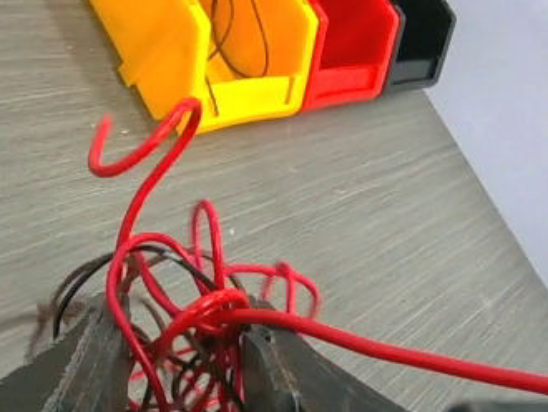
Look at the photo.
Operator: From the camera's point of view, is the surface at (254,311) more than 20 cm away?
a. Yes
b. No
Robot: b
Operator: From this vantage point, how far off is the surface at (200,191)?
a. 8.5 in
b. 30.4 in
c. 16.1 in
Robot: c
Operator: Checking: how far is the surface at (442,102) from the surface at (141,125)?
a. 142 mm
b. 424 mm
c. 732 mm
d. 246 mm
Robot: b
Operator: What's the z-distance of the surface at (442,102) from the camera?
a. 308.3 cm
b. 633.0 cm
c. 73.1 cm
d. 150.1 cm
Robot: c
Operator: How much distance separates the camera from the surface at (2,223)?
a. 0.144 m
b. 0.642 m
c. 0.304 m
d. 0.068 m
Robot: c
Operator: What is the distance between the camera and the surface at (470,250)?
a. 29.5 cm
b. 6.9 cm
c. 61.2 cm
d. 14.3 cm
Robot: c
